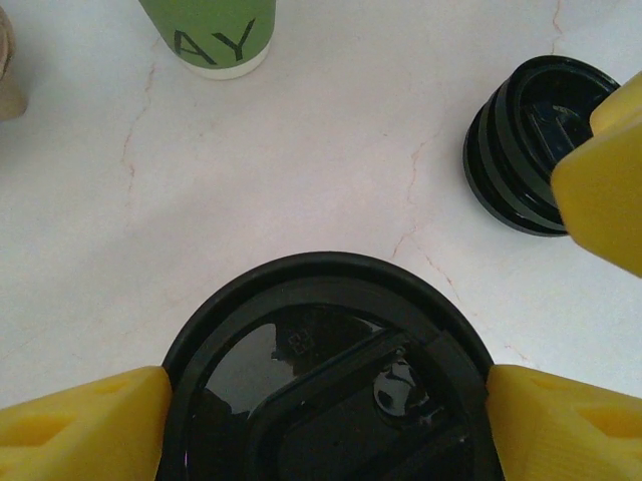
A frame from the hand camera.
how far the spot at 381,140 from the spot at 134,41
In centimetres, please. 16.2
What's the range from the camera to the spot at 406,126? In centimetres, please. 23.8
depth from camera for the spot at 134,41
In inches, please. 9.4
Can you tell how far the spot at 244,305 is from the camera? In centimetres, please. 9.5
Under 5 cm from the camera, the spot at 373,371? No
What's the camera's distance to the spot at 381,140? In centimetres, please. 23.5
